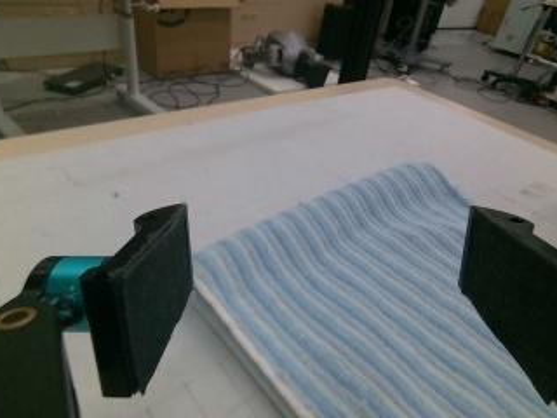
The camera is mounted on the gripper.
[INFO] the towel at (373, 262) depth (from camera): 276 mm
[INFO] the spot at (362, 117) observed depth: 507 mm
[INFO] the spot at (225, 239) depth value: 270 mm
